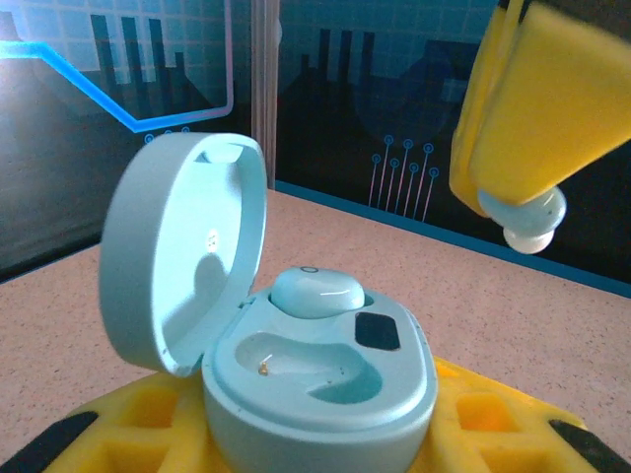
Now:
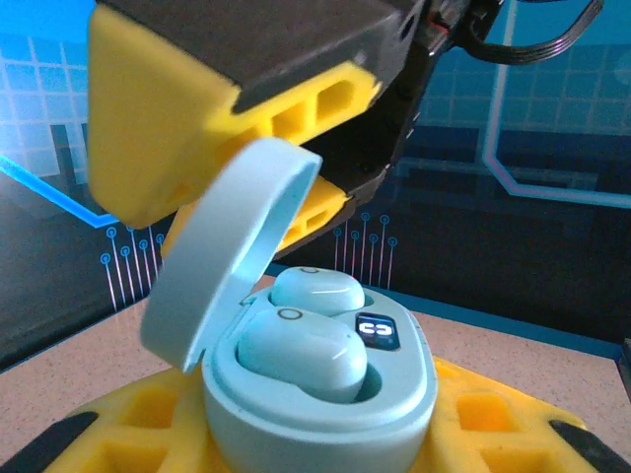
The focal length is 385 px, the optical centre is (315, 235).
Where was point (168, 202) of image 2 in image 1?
moved
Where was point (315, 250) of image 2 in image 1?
[351, 177]
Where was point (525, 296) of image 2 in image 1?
[567, 237]
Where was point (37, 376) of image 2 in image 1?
[82, 270]
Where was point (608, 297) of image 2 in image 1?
out of view
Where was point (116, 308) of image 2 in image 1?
hidden
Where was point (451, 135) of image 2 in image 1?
hidden
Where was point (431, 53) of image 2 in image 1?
moved
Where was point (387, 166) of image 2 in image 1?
moved
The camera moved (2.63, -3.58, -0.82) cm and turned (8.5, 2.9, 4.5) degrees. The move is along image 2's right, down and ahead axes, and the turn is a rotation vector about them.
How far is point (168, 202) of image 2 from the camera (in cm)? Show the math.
In image 1: it moved, so can't triangulate
Depth by eye ≈ 7.7 cm
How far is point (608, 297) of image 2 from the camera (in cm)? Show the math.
In image 1: out of view, so can't triangulate
Depth by eye ≈ 55.7 cm
